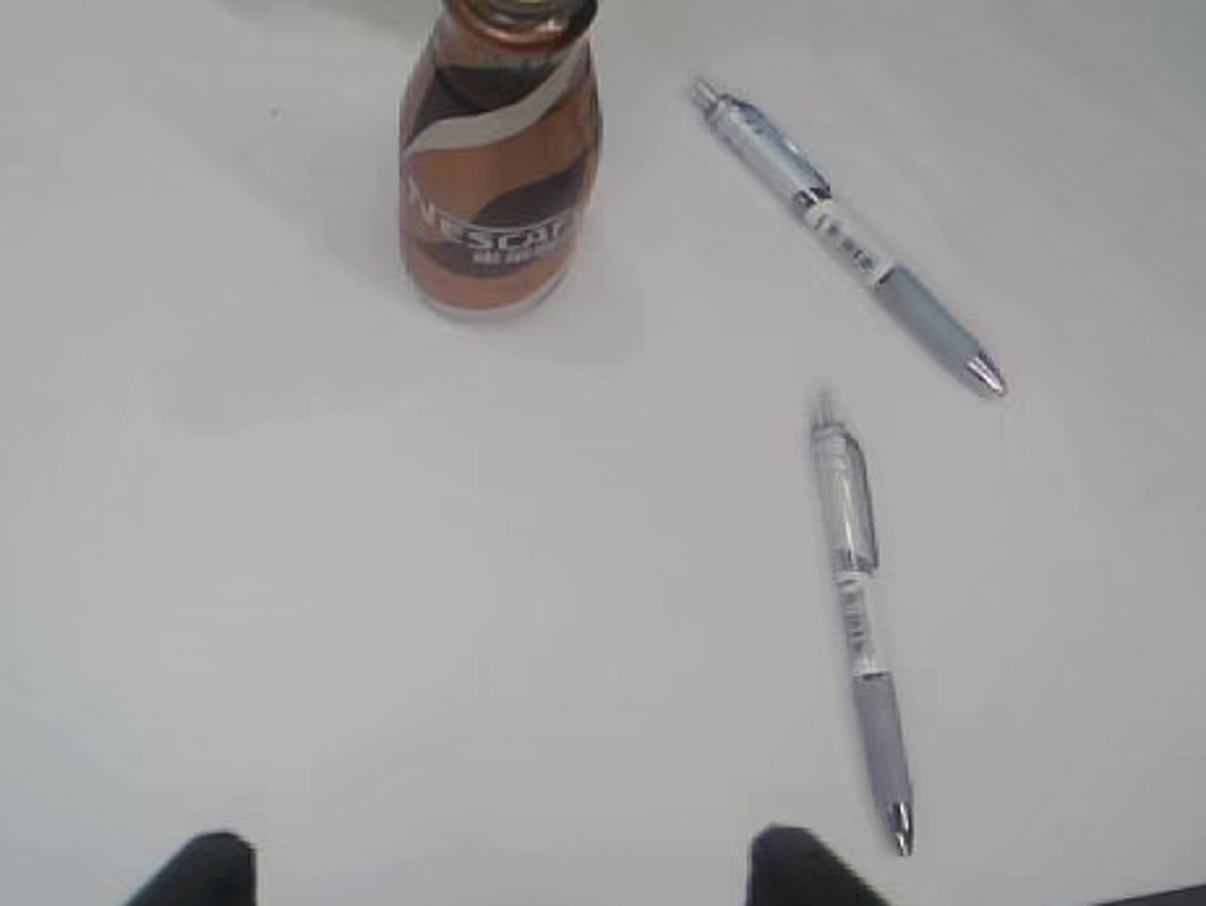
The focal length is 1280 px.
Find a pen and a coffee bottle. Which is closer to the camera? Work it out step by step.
Pen: at (734, 118), depth ≈ 44.2 cm
Coffee bottle: at (505, 97), depth ≈ 31.6 cm
Compare the depths: 31.6 < 44.2
Closer to the camera: coffee bottle
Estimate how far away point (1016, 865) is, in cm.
40.0
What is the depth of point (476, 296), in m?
0.403
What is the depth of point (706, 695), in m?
0.404
